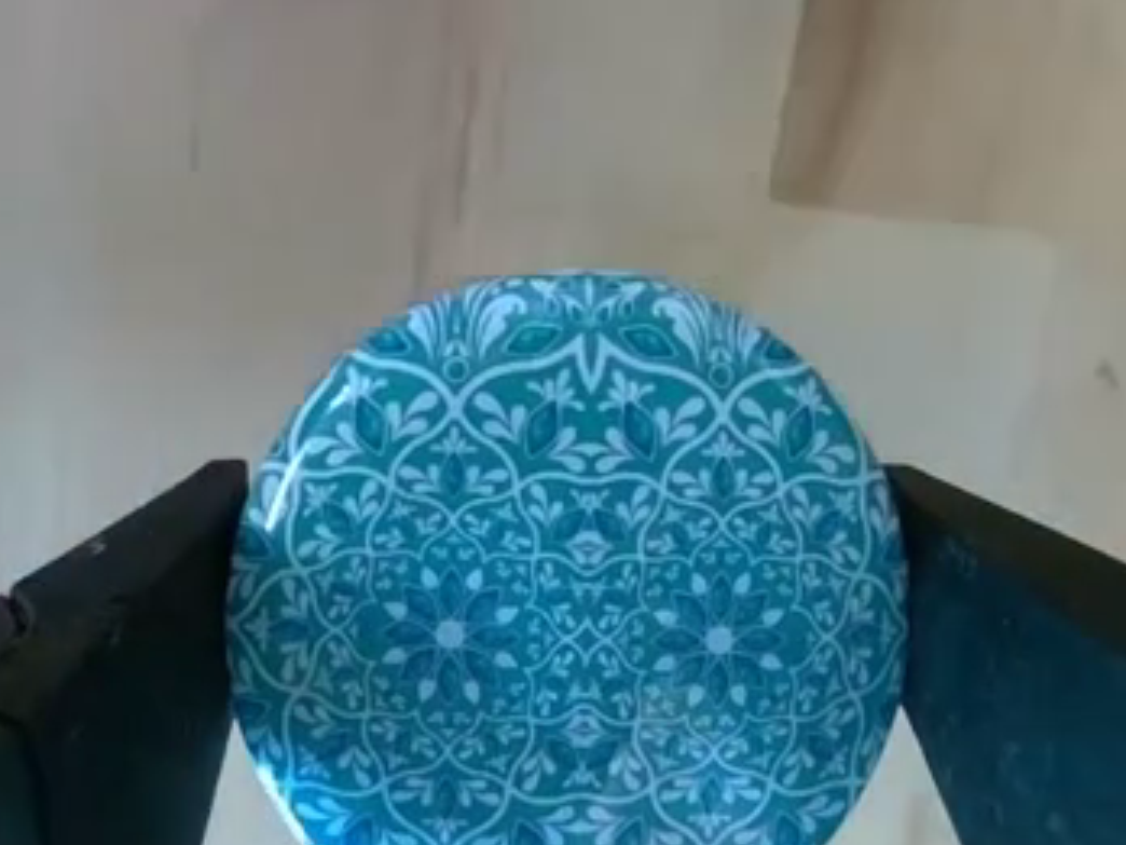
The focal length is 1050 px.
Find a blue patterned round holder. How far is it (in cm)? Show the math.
Location: (571, 577)
Edge pixels: (231, 598), (901, 598)
Apparent size = 901 - 231 = 670 px
Actual size ≈ 5.7 cm
Distance from the camera = focal length · actual size / apparent size = 1050 · 5.7 / 670 = 8.9 cm
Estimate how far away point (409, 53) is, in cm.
12.9
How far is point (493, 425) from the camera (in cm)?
8.7
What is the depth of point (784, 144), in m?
0.136
